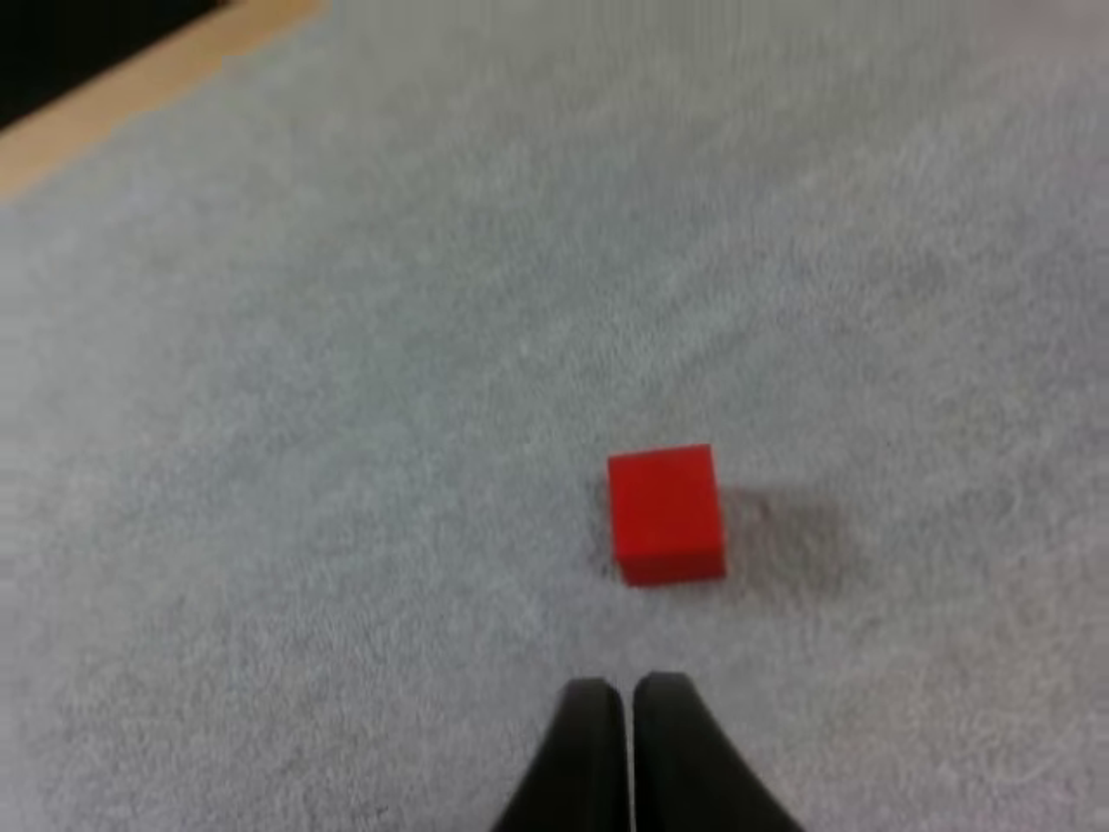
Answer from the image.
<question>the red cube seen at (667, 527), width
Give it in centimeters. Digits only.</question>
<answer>3.8</answer>
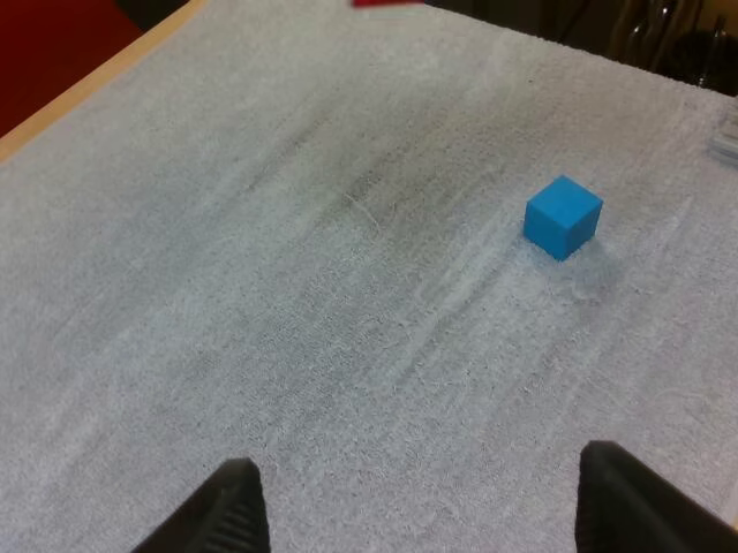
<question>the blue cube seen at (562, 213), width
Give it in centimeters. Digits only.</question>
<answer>5.5</answer>
